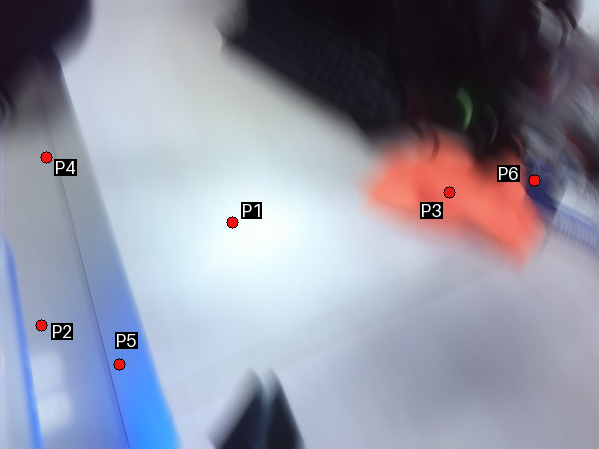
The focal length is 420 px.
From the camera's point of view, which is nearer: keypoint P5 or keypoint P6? Going with keypoint P6.
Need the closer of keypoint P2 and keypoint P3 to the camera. Pretty sure it's keypoint P3.
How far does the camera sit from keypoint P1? Estimated at 52.4 cm.
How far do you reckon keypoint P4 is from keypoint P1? About 152.5 cm.
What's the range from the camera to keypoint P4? Estimated at 169.8 cm.
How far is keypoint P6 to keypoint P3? I get 13.7 cm.
